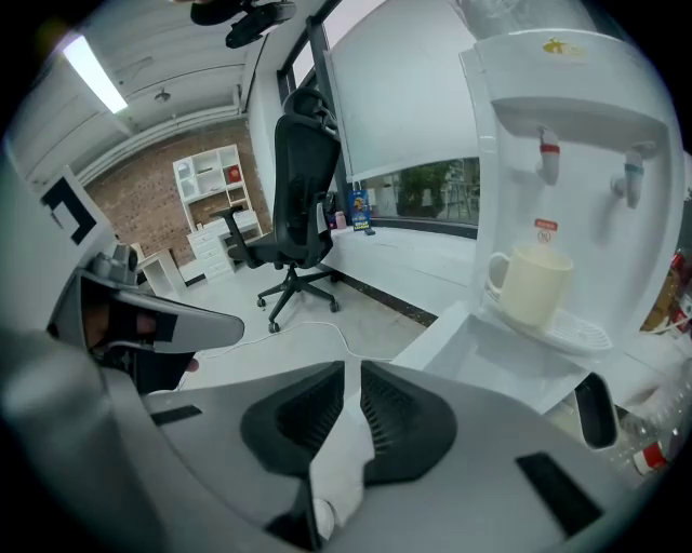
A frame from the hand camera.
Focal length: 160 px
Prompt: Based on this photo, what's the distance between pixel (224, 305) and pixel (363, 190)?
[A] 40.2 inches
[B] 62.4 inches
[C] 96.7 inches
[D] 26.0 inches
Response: B

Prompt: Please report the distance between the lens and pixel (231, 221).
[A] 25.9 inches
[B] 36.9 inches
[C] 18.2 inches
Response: A

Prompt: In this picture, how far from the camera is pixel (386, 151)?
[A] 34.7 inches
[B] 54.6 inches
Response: A

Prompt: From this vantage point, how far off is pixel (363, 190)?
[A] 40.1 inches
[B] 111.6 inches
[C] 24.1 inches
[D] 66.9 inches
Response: A

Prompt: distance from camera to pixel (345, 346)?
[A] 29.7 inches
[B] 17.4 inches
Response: A

